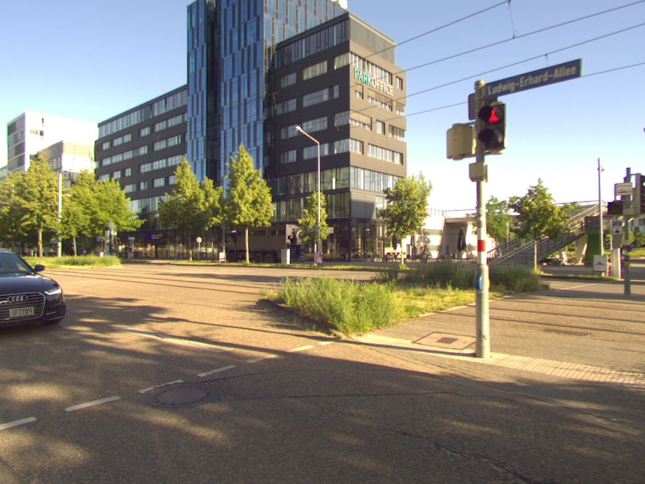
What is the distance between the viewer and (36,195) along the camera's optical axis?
149ft

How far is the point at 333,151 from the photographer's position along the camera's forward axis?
53.6m

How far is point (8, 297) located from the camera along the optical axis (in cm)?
806

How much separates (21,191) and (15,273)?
148 ft

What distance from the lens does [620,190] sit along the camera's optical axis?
1293cm

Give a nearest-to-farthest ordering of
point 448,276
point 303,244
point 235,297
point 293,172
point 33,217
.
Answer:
point 235,297 → point 448,276 → point 303,244 → point 33,217 → point 293,172

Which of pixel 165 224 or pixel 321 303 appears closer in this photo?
pixel 321 303

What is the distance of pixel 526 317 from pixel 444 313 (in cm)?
153

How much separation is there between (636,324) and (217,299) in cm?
936

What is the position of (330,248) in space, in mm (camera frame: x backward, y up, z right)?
(-53802, -734, 958)

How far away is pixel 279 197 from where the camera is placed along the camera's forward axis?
196ft

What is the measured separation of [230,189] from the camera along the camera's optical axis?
43.8m

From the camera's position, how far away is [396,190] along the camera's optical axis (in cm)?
3184

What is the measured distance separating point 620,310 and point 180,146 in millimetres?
74578

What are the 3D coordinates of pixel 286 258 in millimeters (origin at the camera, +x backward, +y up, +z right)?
(-40681, -1467, -3304)

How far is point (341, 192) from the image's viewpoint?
52.6 metres

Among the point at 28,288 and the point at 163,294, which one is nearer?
the point at 28,288

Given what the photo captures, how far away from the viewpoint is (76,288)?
54.1 ft

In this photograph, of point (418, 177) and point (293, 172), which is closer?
point (293, 172)

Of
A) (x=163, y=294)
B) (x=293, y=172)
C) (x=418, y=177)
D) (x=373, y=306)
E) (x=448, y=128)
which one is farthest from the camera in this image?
(x=418, y=177)

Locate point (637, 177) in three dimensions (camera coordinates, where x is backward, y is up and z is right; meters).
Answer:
(-12.66, 1.73, 8.70)

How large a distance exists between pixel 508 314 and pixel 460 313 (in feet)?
3.03

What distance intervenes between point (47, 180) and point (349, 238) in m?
33.4
